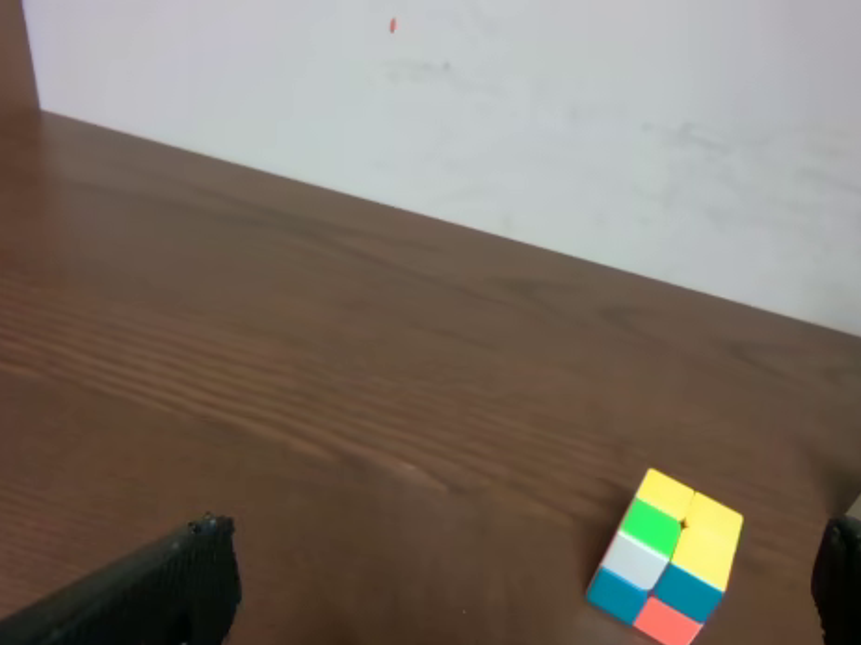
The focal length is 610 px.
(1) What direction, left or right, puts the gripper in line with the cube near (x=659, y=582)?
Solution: right
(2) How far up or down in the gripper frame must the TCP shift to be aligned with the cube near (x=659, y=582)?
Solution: down 138 mm
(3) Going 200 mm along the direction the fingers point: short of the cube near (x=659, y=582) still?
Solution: no
